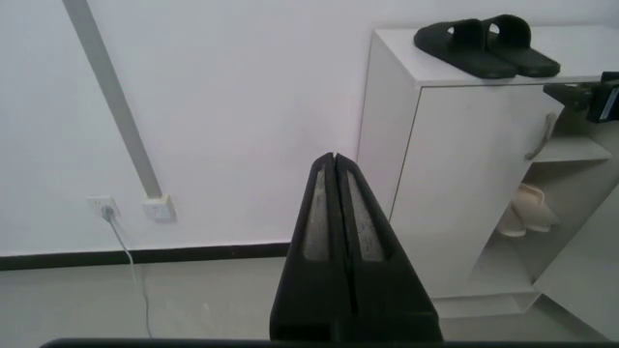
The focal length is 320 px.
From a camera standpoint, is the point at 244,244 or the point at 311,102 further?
the point at 244,244

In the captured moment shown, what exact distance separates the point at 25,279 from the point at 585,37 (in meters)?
1.582

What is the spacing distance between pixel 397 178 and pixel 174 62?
1.649 feet

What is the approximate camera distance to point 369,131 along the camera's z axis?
694 millimetres

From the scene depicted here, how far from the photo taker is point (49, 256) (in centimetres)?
95.6

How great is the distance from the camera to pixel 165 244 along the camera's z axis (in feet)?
3.188

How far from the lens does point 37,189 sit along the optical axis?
32.00 inches

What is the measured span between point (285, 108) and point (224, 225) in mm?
419

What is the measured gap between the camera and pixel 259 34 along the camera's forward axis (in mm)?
631

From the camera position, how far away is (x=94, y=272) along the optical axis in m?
0.985

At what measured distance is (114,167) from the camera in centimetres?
78.8

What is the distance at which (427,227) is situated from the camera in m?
0.632

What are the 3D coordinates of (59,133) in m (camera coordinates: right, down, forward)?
(-0.568, -0.103, 0.723)

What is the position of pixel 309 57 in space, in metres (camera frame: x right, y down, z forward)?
(0.007, -0.257, 0.667)

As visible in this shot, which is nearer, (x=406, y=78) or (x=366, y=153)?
(x=406, y=78)

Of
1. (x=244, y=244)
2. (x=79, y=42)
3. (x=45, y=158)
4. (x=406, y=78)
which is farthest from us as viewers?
(x=244, y=244)

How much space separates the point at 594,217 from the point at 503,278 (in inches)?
11.84

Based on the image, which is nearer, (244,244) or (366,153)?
(366,153)

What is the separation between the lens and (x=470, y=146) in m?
0.508

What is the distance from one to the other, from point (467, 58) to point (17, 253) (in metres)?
1.280

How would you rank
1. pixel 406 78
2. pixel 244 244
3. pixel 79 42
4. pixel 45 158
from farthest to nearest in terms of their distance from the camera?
pixel 244 244, pixel 45 158, pixel 79 42, pixel 406 78

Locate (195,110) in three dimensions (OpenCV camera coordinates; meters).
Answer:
(-0.250, -0.154, 0.715)

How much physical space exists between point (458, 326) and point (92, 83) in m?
1.137
